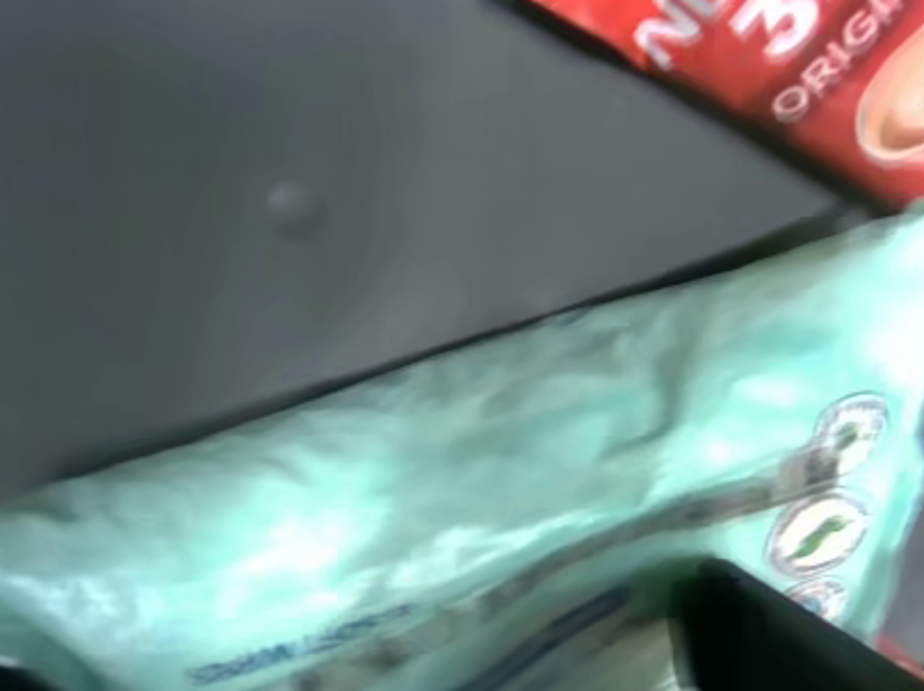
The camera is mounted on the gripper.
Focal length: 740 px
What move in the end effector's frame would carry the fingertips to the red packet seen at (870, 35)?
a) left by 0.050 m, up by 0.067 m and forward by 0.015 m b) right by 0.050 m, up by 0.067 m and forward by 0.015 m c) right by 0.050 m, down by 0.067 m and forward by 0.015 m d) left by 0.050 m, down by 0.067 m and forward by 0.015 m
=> b
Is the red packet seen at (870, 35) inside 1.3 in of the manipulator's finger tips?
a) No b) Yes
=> a
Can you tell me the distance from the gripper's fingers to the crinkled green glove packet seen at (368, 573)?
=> 0.022 m.
